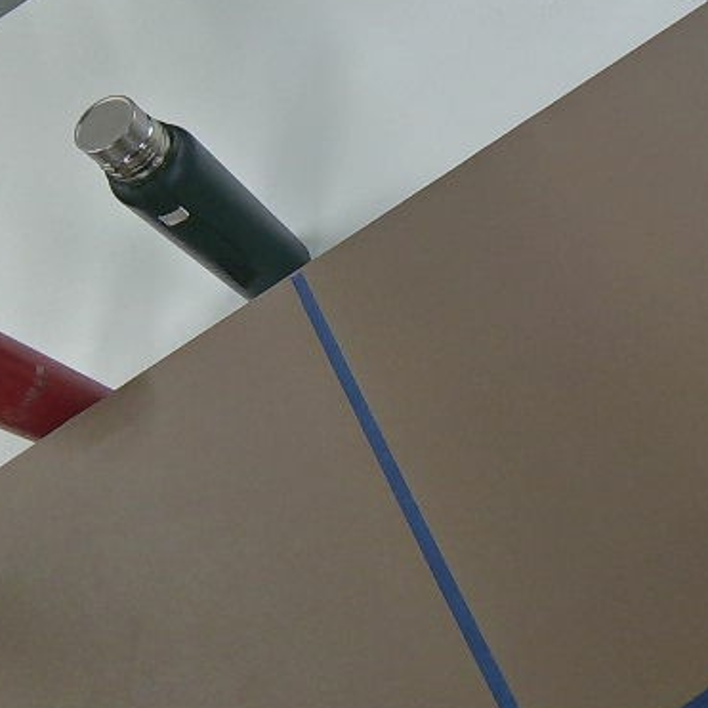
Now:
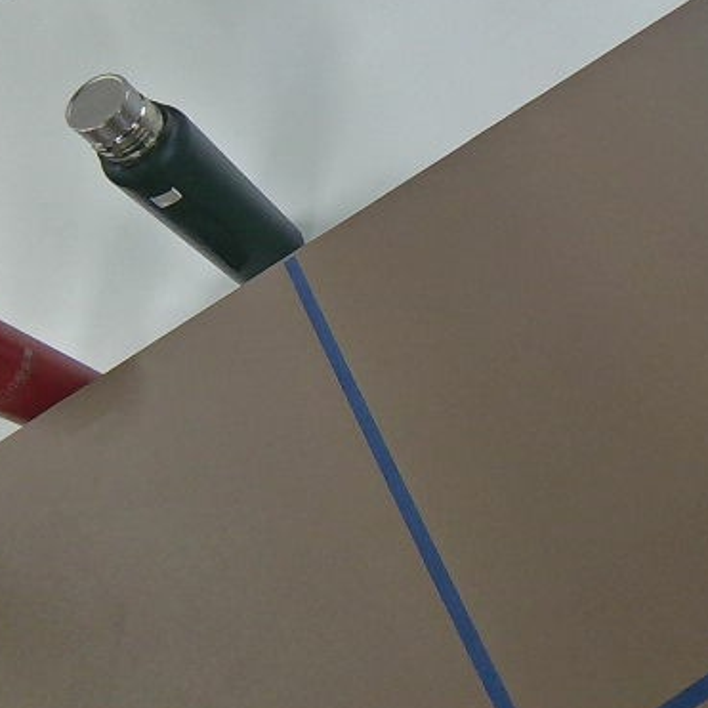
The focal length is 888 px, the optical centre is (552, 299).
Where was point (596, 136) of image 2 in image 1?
[598, 151]
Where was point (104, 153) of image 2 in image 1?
[112, 173]
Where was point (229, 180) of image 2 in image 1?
[236, 198]
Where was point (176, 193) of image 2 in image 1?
[184, 212]
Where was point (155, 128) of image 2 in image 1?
[162, 148]
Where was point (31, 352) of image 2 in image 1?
[43, 369]
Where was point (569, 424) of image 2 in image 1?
[574, 437]
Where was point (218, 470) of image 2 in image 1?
[228, 485]
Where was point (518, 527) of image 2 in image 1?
[525, 540]
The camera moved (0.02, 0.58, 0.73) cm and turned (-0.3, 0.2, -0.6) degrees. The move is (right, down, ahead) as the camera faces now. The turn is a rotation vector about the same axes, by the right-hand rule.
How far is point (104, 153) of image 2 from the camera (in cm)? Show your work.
Same point in image 1: (112, 173)
Lens distortion: small
Without the rotation = (112, 173) rotated by (0.3, -0.2, 0.6) degrees = (109, 163)
Shift in y = 163 - 153 = 10 px
Pixels from centre = 163 - 299 = -136 px
Depth = (focal length · move down - pixels from centre · move ahead) / shift = (888 · 0.58 - (-136) · 0.73) / 10 = (515.04 - (-99.28)) / 10 = 614.32 / 10 = 61.4 cm
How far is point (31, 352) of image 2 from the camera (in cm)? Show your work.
Same point in image 1: (43, 369)
Lens distortion: small
Without the rotation = (43, 369) rotated by (0.3, -0.2, 0.6) degrees = (38, 359)
Shift in x = 38 - 31 = 7 px, too small to triangulate
Depth ≈ 66.8 cm
